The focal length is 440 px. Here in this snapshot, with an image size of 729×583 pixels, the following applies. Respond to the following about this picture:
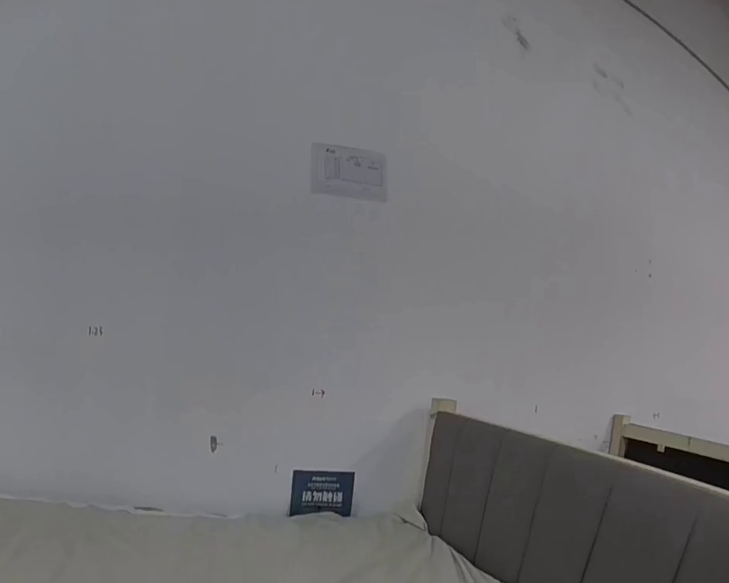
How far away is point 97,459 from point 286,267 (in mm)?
733

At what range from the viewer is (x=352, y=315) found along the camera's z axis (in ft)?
4.021

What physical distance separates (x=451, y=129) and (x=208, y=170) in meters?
0.796

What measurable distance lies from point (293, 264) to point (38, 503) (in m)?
0.924

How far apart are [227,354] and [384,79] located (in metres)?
1.022

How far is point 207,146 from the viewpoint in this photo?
116.6 centimetres

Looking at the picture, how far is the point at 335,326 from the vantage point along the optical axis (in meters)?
1.204

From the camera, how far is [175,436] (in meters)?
1.014

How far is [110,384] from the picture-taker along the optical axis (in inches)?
38.52

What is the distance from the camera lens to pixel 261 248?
3.837 ft

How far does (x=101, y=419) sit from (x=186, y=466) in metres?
0.265

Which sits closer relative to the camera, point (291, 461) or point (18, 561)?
point (18, 561)

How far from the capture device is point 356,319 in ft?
4.025

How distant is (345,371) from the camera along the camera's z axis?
1.195 metres

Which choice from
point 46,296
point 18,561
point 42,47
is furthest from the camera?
point 42,47

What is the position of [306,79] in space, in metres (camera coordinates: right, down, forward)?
(-0.137, -0.669, 1.301)

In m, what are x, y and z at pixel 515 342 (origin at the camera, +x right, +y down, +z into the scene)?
(0.493, 0.139, 1.394)

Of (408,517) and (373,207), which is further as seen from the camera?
(373,207)

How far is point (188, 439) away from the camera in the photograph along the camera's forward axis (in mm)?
1024

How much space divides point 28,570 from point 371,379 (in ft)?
3.166

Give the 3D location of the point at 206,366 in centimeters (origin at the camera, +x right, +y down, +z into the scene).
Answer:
(-40.8, 19.0, 107.2)

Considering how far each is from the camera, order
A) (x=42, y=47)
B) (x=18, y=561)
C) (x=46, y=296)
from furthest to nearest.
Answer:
(x=42, y=47)
(x=46, y=296)
(x=18, y=561)
